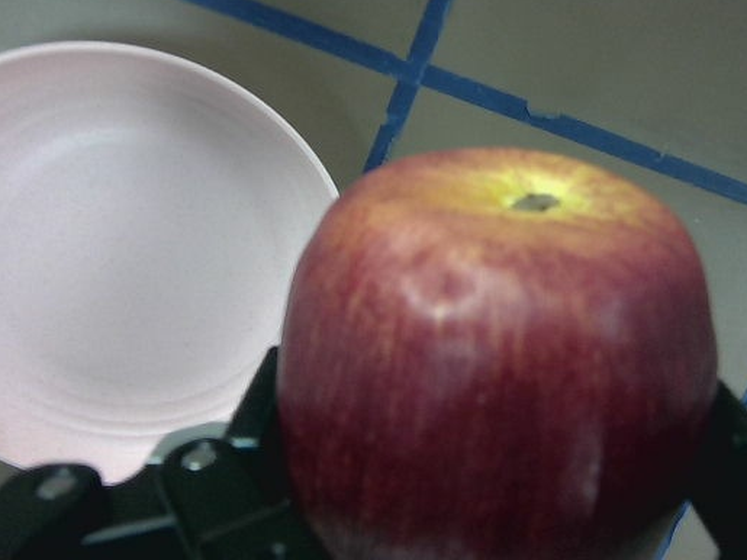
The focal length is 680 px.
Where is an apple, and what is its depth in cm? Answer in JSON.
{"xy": [496, 377], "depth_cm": 9.6}
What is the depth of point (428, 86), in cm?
30.2
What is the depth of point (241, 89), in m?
0.27
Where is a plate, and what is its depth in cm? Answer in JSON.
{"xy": [139, 205], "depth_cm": 29.7}
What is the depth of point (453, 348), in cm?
9.7
